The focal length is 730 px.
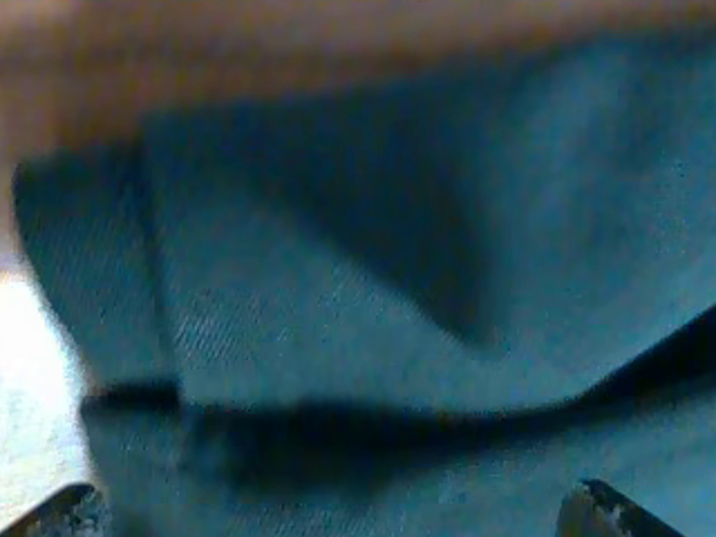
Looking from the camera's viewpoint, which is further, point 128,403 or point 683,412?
point 683,412

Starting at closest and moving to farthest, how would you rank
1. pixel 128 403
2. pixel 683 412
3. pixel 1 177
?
pixel 1 177
pixel 128 403
pixel 683 412

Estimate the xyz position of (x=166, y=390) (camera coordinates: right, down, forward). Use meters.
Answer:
(-0.036, 0.023, 0.136)

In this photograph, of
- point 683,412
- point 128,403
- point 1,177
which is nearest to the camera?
point 1,177

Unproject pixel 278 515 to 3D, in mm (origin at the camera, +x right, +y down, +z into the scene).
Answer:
(-15, 48, 141)

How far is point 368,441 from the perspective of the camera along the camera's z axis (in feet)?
0.488

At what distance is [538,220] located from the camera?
0.139 metres

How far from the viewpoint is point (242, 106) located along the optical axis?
0.401 feet

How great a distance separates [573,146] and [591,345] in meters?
0.041

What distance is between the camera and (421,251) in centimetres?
13.5

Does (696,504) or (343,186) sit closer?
(343,186)

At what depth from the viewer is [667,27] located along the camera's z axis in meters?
0.141

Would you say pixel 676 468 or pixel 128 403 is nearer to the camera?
pixel 128 403

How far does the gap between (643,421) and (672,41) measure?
0.266 feet

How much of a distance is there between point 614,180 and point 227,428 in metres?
0.088

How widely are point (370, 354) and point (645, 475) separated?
0.080m

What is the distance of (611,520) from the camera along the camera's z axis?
84mm

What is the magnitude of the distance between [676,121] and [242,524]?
11.5cm

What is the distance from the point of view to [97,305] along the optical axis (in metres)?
0.126

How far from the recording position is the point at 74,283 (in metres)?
0.124

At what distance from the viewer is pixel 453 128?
131 mm

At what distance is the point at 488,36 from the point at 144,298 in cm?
7.7

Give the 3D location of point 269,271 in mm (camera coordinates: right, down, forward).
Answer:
(-16, 1, 128)
